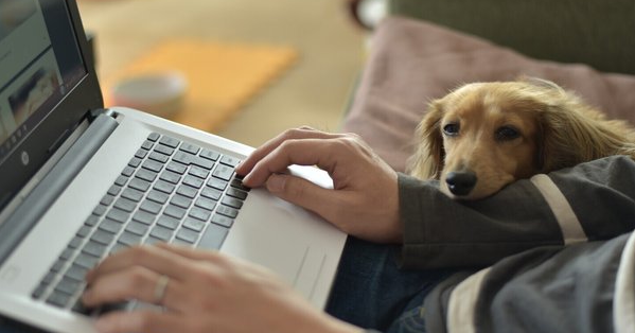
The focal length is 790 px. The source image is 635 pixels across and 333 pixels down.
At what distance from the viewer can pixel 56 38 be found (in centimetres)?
92

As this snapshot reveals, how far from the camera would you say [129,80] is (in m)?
2.41

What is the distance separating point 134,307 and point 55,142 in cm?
27

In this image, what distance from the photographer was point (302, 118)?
252 centimetres

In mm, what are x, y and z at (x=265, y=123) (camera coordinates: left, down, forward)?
(164, -135, 2498)

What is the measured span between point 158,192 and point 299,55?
7.07ft

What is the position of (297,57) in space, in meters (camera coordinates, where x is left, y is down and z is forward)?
(0.08, -0.40, 2.95)

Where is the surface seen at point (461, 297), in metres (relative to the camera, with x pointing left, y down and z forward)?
(-0.14, 0.13, 0.79)

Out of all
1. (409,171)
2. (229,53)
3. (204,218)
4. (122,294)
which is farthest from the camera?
(229,53)

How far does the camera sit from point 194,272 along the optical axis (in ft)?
2.23

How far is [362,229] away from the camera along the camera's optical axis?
0.90 m

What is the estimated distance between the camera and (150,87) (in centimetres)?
243

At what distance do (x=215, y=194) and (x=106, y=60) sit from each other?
218 cm

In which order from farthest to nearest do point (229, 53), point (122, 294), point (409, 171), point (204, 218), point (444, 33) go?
point (229, 53) > point (444, 33) > point (409, 171) > point (204, 218) > point (122, 294)

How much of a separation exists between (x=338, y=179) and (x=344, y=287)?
0.41ft

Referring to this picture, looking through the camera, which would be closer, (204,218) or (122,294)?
(122,294)

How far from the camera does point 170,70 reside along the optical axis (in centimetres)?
284

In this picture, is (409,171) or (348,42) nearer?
(409,171)

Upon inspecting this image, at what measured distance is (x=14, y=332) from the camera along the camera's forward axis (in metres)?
0.72

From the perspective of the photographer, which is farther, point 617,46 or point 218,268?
point 617,46

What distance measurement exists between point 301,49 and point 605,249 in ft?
7.63

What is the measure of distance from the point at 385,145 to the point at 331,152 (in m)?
0.40

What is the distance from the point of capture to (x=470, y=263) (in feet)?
2.87
